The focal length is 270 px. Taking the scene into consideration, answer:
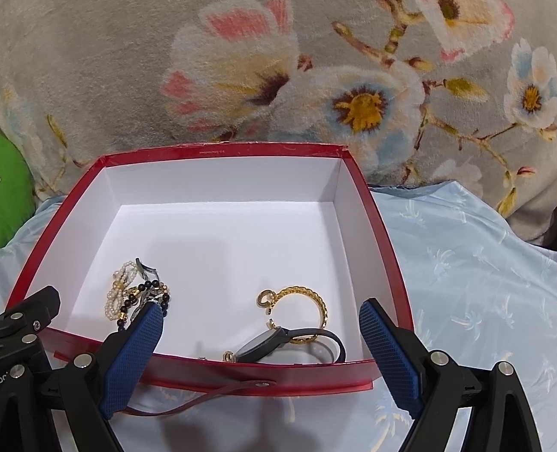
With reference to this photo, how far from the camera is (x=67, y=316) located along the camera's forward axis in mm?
217

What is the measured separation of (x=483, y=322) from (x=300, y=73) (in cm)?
38.4

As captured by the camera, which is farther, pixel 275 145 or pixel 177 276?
pixel 275 145

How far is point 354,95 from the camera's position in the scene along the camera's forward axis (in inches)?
11.70

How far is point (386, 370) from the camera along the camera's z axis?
77 millimetres

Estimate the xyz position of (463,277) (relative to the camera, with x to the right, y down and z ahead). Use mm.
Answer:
(248, 67, 288)

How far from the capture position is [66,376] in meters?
0.05

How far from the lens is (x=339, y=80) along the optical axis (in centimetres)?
28.6

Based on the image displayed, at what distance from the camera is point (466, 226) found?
0.34m

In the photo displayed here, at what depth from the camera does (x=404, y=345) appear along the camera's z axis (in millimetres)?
74

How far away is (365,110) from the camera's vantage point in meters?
0.31

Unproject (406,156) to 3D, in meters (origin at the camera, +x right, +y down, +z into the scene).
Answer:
(0.201, -0.109, 0.373)

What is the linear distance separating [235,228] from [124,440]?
269 mm

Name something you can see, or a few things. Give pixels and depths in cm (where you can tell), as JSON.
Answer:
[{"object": "open red box", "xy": [385, 240], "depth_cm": 20.6}, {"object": "red strap", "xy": [209, 395], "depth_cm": 18.0}, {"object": "grey flowered blanket", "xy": [260, 52], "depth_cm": 26.0}, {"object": "pearl bracelet", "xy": [118, 288]}, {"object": "gold bracelet", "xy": [303, 301]}, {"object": "dark watch", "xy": [273, 341], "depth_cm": 18.9}]

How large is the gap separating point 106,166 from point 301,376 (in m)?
0.34

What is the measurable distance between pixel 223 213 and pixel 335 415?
0.27 m

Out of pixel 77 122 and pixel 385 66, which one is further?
pixel 77 122

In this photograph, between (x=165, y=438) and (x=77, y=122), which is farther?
(x=77, y=122)
